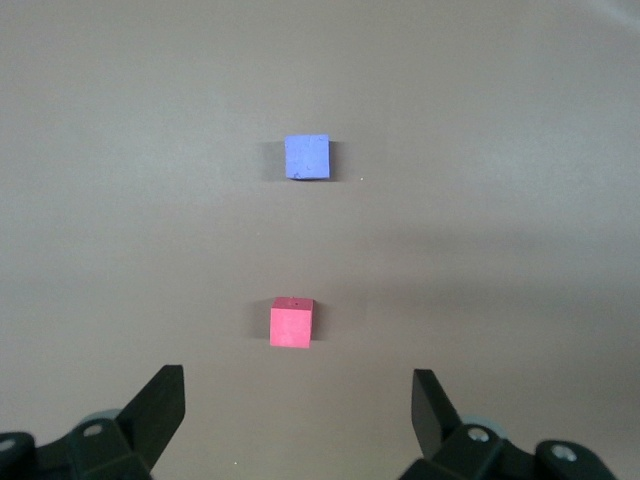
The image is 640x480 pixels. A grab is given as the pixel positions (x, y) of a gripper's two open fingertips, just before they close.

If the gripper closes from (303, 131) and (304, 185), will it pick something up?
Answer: Yes

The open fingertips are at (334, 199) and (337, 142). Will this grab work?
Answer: No

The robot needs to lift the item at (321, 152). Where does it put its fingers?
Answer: [[280, 159], [334, 158]]

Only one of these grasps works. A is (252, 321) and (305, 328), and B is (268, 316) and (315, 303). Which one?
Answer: B

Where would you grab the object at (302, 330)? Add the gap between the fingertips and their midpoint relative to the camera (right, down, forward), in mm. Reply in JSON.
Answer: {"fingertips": [[266, 319], [318, 321]], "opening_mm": 81, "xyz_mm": [-48, 119, 606]}

